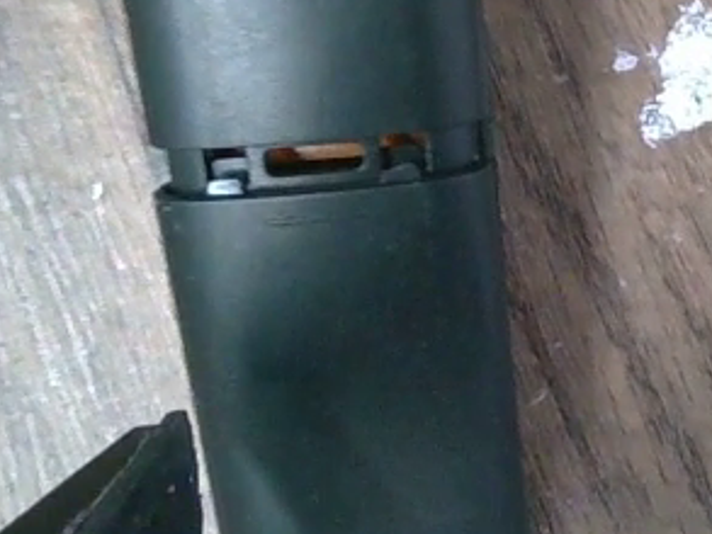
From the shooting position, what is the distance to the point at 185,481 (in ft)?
0.313

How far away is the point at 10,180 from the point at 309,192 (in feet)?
0.196

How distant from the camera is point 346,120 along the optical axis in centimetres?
10.2

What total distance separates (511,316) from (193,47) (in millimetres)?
59

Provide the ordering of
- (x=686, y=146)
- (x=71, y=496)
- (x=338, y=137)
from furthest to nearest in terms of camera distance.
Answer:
(x=686, y=146), (x=338, y=137), (x=71, y=496)

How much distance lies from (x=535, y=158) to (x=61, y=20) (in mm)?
72

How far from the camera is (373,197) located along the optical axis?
4.15 inches

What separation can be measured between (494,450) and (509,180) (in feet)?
0.123

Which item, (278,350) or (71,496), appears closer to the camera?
(71,496)

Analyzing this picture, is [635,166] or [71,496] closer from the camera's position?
[71,496]

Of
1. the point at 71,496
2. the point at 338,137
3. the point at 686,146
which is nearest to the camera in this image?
the point at 71,496

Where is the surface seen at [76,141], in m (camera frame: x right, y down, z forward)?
(-0.040, -0.018, 0.144)

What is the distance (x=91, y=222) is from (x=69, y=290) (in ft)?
0.033

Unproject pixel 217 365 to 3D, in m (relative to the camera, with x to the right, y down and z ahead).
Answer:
(-0.016, 0.011, 0.115)

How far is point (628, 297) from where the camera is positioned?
0.130 meters

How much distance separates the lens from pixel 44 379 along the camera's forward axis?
14.7 centimetres

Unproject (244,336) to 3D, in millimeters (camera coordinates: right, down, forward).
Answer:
(-12, 8, 113)

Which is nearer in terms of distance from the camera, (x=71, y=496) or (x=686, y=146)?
(x=71, y=496)

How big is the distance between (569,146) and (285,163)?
44mm

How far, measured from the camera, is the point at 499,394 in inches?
4.60

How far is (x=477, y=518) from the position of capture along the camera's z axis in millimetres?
119

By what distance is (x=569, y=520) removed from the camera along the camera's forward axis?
13.4 cm

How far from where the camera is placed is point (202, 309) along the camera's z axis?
0.373 feet
